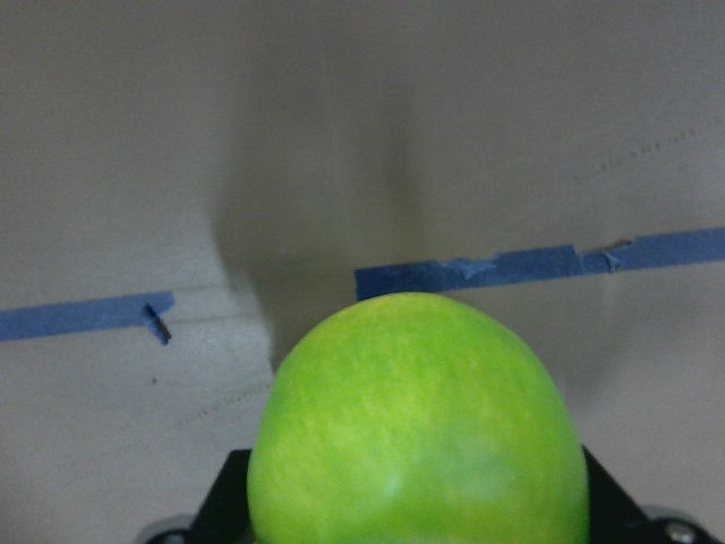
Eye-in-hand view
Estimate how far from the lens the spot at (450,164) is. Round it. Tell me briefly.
The distance from the camera to the spot at (450,164) is 0.13m.
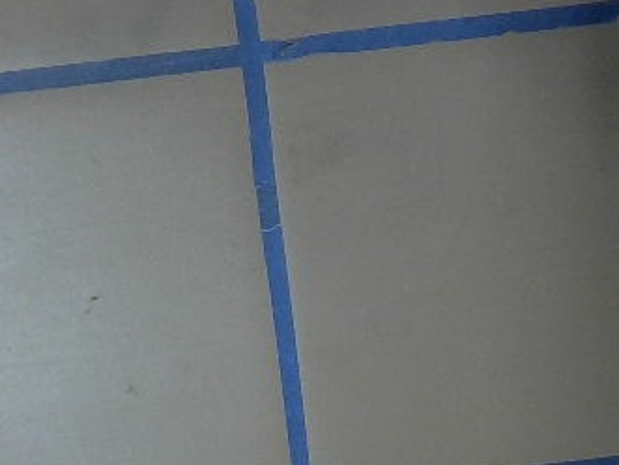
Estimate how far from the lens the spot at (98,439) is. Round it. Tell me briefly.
The distance from the camera to the spot at (98,439) is 0.46m.
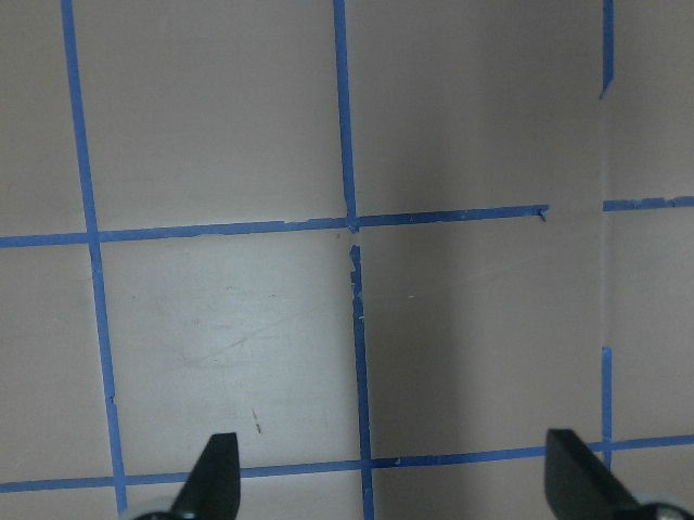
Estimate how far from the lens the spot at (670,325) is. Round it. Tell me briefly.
The distance from the camera to the spot at (670,325) is 0.49m.
